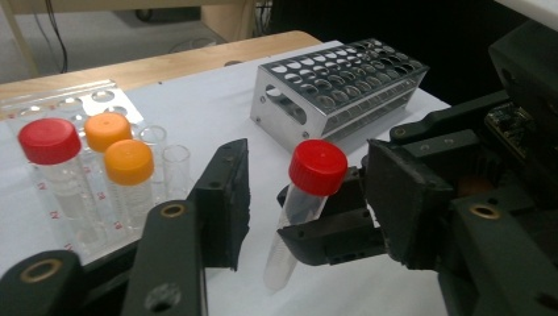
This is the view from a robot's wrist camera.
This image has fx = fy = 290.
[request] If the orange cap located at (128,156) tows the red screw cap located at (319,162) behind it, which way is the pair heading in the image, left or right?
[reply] Left.
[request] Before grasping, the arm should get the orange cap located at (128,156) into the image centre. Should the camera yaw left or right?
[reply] Left.
